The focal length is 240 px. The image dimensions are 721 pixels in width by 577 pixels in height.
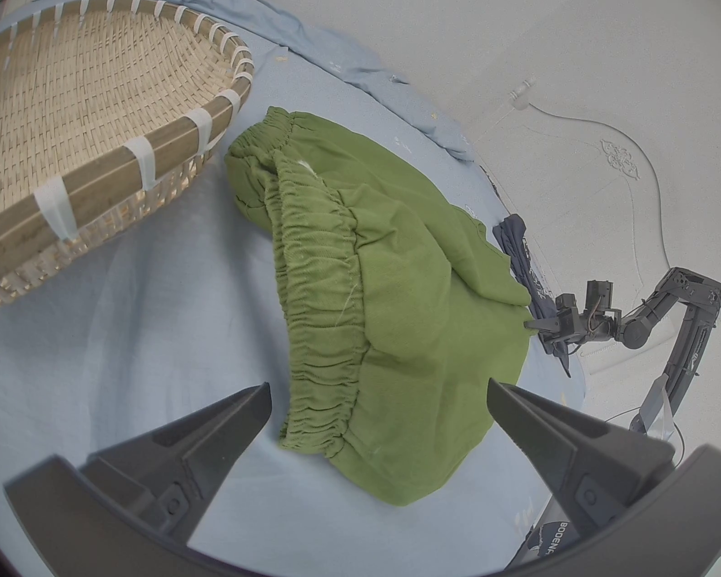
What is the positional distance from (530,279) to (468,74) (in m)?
1.680

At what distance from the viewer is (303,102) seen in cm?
28.0

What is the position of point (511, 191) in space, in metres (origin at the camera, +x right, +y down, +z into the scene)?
(0.716, -0.454, 0.929)

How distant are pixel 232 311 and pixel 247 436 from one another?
70 millimetres

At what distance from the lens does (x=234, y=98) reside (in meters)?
0.077

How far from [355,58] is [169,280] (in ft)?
2.337

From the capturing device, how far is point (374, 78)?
49.5cm

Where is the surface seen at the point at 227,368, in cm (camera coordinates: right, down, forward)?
(-6.7, 4.1, 10.9)

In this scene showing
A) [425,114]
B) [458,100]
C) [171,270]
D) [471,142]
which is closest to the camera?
[171,270]

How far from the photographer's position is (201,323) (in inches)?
4.31

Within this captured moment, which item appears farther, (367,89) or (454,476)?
(367,89)

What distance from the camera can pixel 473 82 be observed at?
1197 millimetres

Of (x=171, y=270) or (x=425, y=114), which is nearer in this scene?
(x=171, y=270)

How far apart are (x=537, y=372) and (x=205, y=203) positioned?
50.5cm

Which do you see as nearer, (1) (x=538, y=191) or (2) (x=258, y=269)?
(2) (x=258, y=269)

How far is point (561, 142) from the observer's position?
2.328ft

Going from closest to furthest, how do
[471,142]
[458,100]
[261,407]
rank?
[261,407], [471,142], [458,100]

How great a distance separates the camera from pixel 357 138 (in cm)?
24.7

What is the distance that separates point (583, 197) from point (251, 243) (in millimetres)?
1126

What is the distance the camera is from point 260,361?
120 mm

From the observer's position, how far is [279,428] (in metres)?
0.109

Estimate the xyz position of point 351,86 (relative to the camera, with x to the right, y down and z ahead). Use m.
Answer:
(-0.032, -0.491, 0.459)

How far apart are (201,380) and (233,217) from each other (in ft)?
0.341
